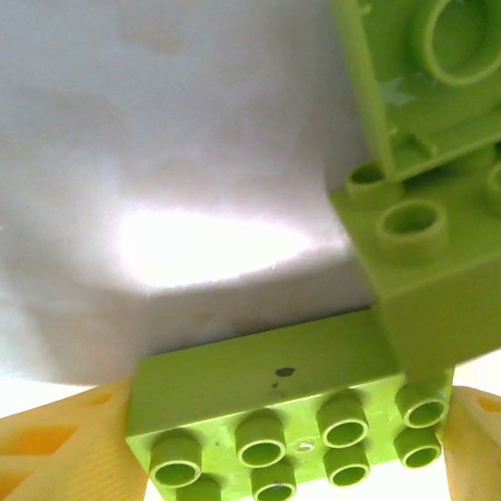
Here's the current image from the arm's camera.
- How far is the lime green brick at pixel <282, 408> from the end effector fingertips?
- roughly 1.9 cm
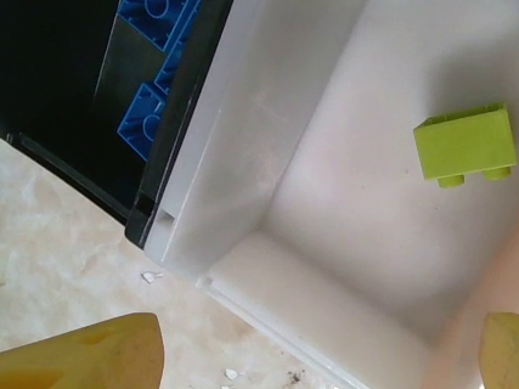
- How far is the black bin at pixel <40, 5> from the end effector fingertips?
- roughly 19.1 cm
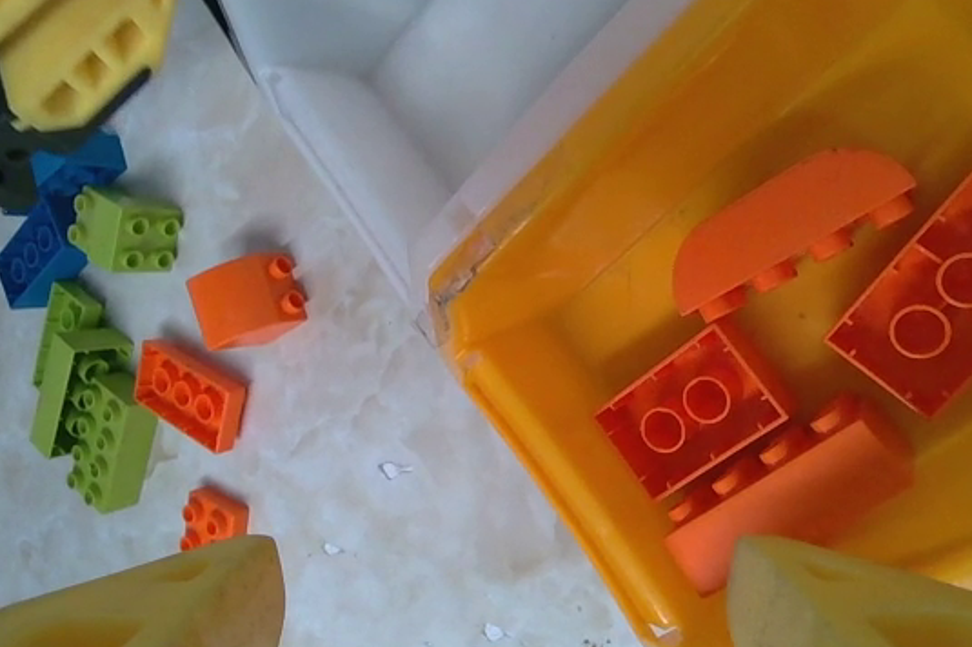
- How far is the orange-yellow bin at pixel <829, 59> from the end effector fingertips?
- roughly 17.2 cm
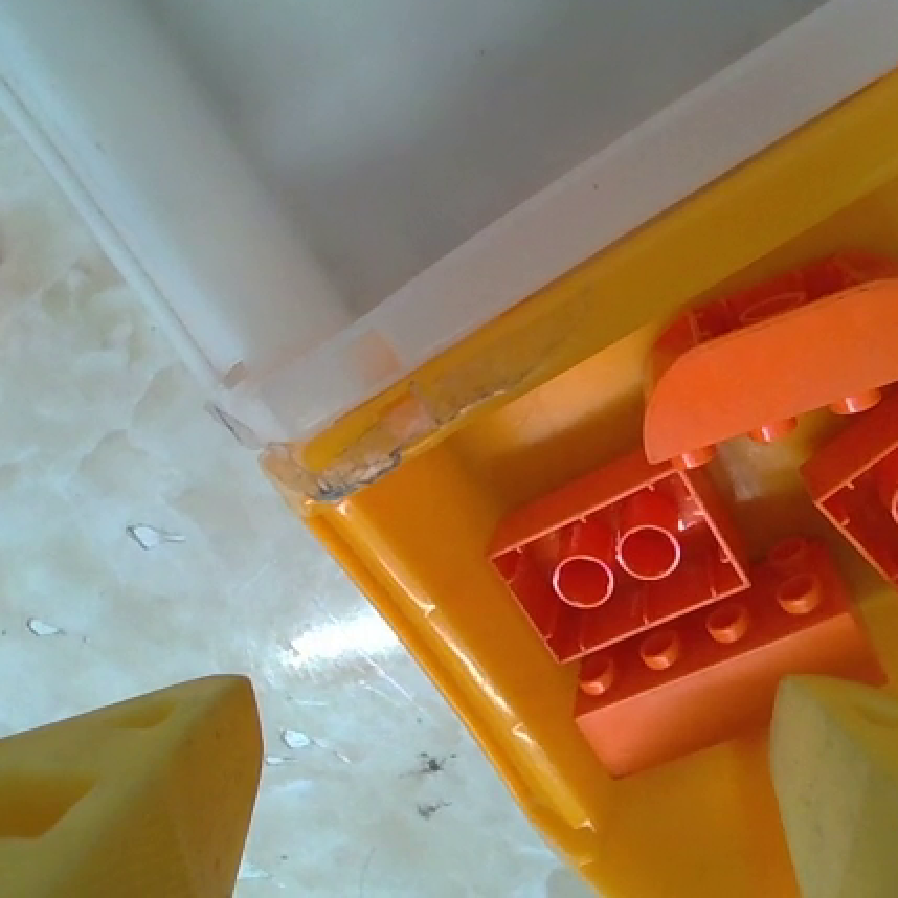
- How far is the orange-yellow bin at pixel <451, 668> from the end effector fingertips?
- roughly 8.2 cm
